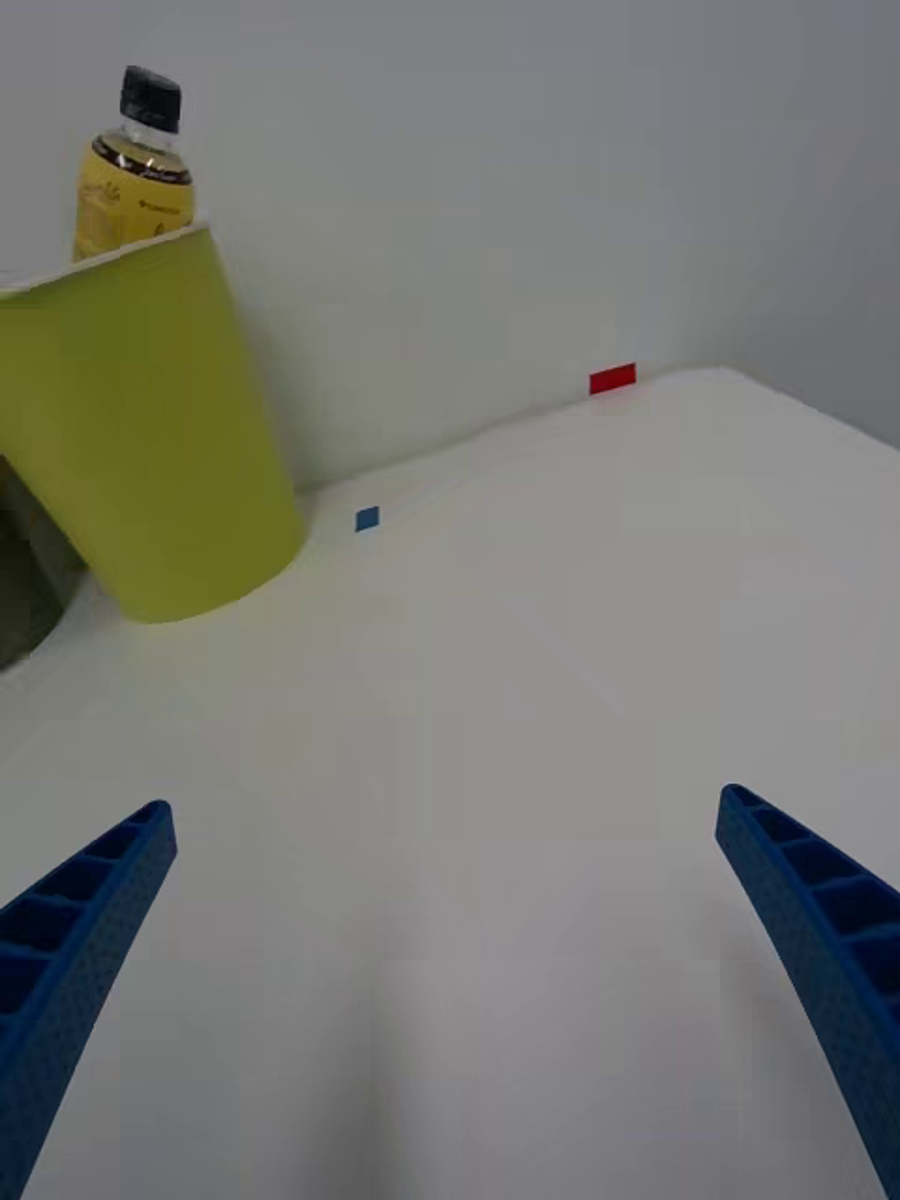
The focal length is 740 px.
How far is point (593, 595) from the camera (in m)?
0.401
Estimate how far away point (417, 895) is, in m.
0.271
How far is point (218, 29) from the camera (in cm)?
49.2
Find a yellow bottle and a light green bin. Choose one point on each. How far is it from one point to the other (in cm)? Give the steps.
Yellow bottle: at (132, 175), depth ~ 41.3 cm
Light green bin: at (158, 460), depth ~ 47.0 cm
Gap across the image ~ 15.2 cm
Depth gap = 47.0 - 41.3 = 5.7 cm
Total distance = sqrt(gap across the image**2 + depth gap**2) = sqrt(15.2**2 + 5.7**2) = 16.2 cm
